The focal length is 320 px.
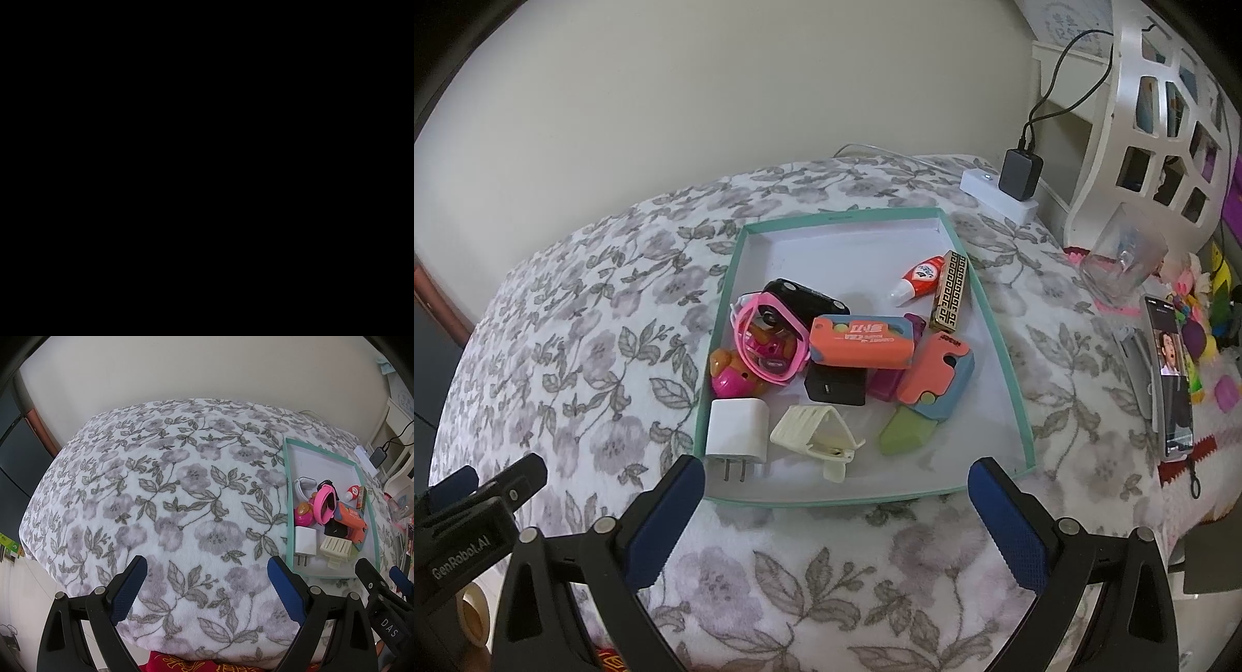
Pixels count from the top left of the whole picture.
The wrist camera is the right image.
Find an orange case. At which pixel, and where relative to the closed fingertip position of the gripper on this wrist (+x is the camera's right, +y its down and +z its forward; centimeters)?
(862, 341), offset (1.8, -5.1, 7.8)

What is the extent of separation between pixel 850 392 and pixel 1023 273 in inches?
9.73

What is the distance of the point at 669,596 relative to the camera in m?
0.170

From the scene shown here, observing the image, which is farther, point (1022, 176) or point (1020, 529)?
point (1022, 176)

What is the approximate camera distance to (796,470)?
21.9 centimetres

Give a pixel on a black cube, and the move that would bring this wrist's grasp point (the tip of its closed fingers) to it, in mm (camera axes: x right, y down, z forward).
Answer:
(834, 387), offset (0, -21, 95)

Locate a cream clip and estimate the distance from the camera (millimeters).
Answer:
(815, 432), 180 millimeters

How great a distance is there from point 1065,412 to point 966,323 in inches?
4.71

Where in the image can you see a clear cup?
[1123,259]

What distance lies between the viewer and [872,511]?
0.199 meters

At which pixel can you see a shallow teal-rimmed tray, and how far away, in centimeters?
(1004, 365), 22.0 centimeters

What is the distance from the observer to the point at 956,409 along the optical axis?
0.229 m

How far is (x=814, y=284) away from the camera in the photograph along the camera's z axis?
311 millimetres

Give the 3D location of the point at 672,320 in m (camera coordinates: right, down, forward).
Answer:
(-0.176, -0.048, 0.314)

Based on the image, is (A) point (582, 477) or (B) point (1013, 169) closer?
(A) point (582, 477)

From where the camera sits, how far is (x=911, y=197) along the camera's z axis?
0.390 meters

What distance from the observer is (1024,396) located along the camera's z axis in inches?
9.03

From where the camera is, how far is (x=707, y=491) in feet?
0.704

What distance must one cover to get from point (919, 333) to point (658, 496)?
227 mm

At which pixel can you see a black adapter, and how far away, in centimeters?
(1020, 173), 30.3 centimeters

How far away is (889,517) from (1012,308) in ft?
0.743

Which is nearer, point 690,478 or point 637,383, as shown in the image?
point 690,478

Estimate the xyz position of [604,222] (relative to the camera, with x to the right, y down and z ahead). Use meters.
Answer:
(-0.490, -0.303, 0.500)
